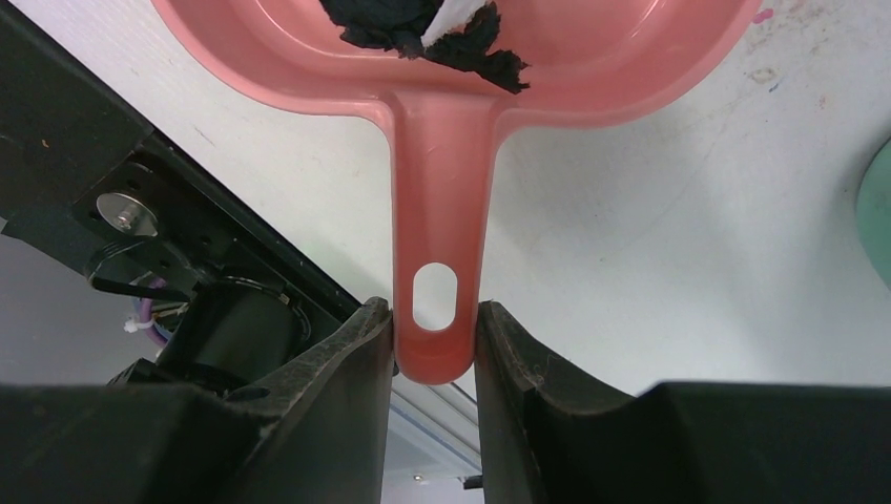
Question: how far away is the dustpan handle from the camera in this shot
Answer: Approximately 11.2 centimetres.

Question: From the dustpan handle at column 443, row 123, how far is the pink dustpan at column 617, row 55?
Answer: approx 5.5 centimetres

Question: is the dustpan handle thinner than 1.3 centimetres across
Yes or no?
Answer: No.

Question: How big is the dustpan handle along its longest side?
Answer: Maybe 8.1 centimetres.

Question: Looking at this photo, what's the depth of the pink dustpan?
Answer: Somewhere near 12.5 centimetres.

